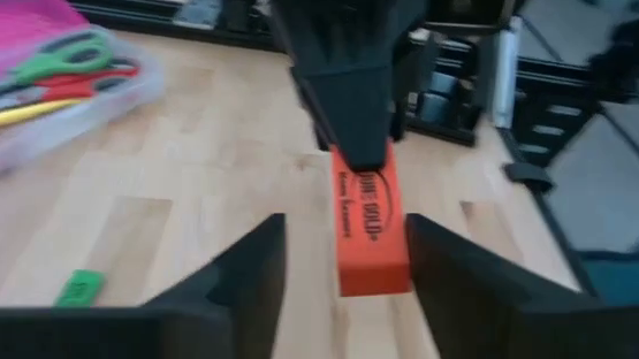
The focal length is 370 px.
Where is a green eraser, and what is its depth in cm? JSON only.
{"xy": [78, 293], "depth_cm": 25.6}
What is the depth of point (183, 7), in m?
0.54
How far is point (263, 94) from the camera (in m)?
0.46
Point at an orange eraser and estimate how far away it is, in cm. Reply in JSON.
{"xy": [369, 213], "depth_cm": 11.1}
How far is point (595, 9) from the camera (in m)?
3.42
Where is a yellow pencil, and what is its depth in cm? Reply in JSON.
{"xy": [5, 117], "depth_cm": 35.0}
